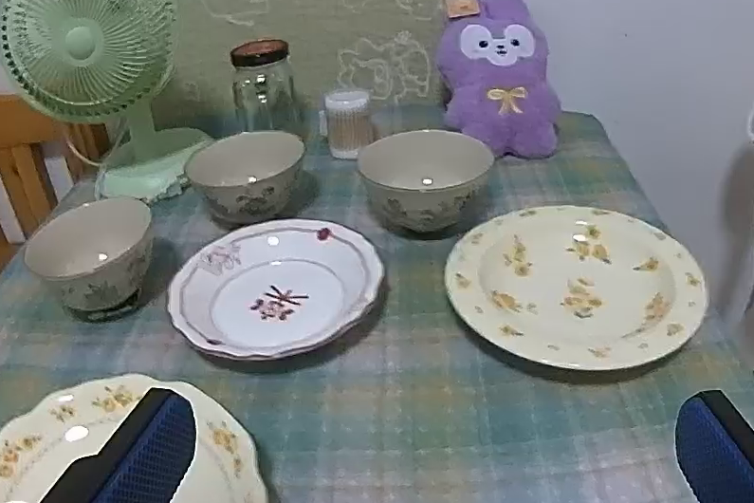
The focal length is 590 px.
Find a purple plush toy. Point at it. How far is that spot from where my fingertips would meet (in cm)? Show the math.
Where the fingertips would meet: at (439, 390), depth: about 12.9 cm
Purple plush toy: at (493, 55), depth: about 65.9 cm
Ahead = object depth - fingertip depth = 65.9 - 12.9 = 53.0 cm
Right of the fingertips: about 6.7 cm
Down from the fingertips: about -23.8 cm
Total distance = sqrt(ahead^2 + right^2 + down^2) = sqrt(53.0^2 + 6.7^2 + (-23.8)^2) = 58.5 cm
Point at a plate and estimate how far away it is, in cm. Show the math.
Pixel: (561, 287)
Edges: (446, 267), (706, 307)
Span in pixels = sqrt((706 - 446)^2 + (307 - 267)^2) = 263 px
True span: about 20.1 cm
Depth = focal length * true span / span in pixels = 590 * 20.1 / 263 = 45.1 cm
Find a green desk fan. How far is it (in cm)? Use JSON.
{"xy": [87, 8], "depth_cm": 47.5}
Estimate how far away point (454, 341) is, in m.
0.429
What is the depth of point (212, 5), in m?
0.708
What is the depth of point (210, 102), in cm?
78.2
